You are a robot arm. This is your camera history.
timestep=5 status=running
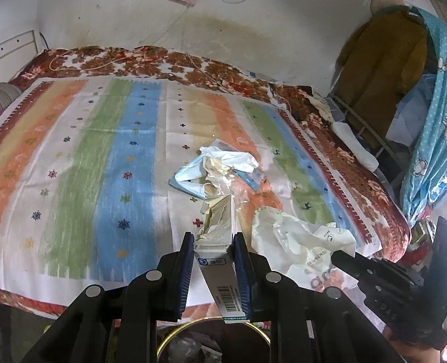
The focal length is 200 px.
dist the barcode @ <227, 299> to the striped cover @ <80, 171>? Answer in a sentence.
It's about 41.0 centimetres.

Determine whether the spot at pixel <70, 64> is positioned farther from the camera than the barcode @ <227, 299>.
yes

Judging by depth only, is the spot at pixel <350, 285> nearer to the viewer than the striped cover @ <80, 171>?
no

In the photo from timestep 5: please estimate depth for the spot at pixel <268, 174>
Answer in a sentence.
I'd say 58.6 centimetres.

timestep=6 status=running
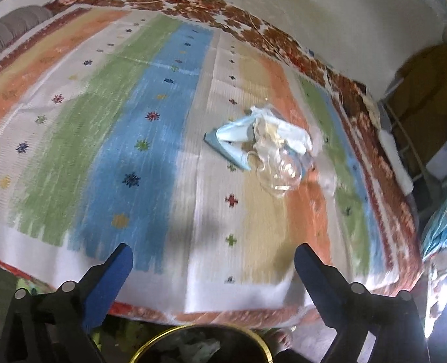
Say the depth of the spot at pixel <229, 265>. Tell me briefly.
Looks like 23.9 centimetres.

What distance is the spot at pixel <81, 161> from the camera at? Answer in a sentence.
It's 21.9 centimetres away.

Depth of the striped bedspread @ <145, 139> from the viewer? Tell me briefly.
28.0 centimetres from the camera.

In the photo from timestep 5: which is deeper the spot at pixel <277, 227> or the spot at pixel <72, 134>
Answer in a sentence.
The spot at pixel <72, 134> is farther.

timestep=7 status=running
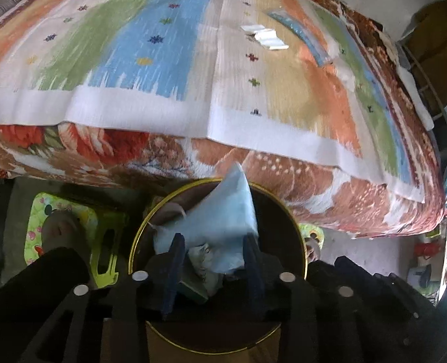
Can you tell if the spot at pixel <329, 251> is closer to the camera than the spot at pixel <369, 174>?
no

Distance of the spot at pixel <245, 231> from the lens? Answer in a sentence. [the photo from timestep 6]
It's roughly 27.5 centimetres from the lens.

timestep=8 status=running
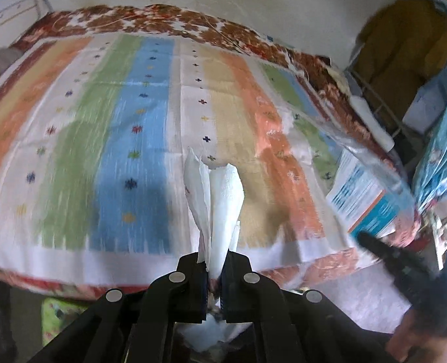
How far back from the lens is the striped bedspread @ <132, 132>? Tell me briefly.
Close to 34.4 centimetres.

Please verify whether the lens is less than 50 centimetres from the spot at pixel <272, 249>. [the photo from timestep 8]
yes

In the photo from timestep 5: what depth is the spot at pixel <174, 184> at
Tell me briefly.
Maybe 43.2 centimetres.

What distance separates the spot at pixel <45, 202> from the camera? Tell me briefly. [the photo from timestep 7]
Roughly 36.5 centimetres from the viewpoint.

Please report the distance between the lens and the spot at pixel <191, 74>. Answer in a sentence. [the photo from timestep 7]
The depth is 21.8 centimetres.

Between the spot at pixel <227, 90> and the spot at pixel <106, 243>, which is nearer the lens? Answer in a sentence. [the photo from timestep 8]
The spot at pixel <106, 243> is the nearer one.

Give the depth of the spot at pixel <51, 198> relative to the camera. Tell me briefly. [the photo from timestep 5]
Roughly 29.1 centimetres from the viewpoint.

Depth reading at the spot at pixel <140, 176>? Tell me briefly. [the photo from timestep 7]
Depth: 24.1 centimetres.

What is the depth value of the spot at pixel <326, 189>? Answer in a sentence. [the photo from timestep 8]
That's 46.1 centimetres.

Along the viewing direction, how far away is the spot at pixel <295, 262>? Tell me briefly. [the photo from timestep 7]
Looks like 27.8 centimetres.

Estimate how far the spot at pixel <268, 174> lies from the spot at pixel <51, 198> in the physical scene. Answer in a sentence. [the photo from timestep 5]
I get 56.2 centimetres.

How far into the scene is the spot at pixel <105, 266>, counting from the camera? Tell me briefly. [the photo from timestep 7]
49.1 centimetres.

